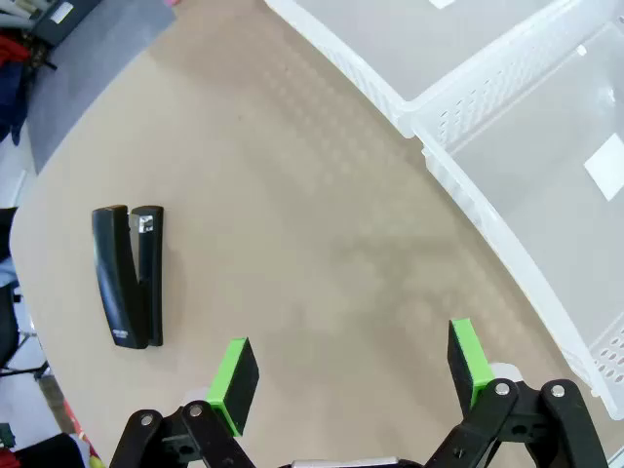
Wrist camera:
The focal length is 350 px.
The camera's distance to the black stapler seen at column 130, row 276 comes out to 25cm.
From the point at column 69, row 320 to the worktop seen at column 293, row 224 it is 27cm.
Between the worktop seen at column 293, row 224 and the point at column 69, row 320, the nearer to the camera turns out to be the worktop seen at column 293, row 224.
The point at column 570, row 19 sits 17cm from the camera.
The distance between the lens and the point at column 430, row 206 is 24cm.
